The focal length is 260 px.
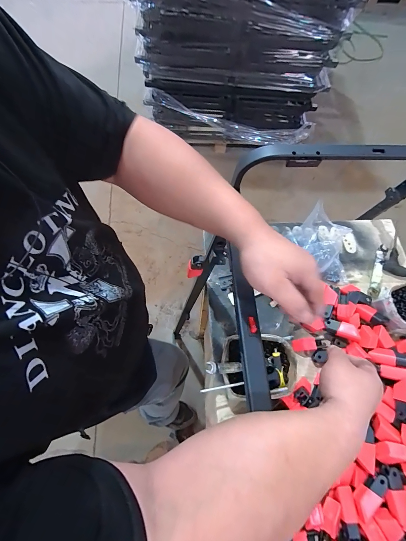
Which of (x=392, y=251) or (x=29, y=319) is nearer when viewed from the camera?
(x=29, y=319)

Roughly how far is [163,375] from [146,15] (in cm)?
164.4

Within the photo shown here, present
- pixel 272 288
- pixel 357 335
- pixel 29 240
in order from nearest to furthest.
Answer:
1. pixel 29 240
2. pixel 272 288
3. pixel 357 335

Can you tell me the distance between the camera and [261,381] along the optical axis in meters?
0.34

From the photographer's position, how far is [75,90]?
27.7cm

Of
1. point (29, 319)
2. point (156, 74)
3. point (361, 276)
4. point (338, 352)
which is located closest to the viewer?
point (29, 319)

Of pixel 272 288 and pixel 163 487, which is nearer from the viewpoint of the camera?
pixel 163 487

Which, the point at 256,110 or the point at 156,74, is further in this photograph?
the point at 256,110

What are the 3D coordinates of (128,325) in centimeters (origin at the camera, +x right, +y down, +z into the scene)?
(-21.8, 16.0, 75.0)

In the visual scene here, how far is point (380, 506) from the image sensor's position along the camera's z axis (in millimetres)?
512

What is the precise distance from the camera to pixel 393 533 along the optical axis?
490 millimetres

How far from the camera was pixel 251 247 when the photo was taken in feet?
0.99

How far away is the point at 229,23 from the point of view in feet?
4.20

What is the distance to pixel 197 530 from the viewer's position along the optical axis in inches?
7.80

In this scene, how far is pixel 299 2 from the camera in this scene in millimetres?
1196

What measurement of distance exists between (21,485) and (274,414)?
9.36 inches

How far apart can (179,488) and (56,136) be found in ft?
1.14

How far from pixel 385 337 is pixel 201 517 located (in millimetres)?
636

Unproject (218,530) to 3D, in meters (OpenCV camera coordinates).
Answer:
(0.012, 0.203, 0.200)

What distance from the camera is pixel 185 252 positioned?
163.6 centimetres

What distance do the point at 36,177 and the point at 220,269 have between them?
0.56m

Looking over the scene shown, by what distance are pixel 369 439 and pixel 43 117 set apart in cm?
76.5

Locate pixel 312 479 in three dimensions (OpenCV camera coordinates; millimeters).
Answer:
(106, 203, 250)
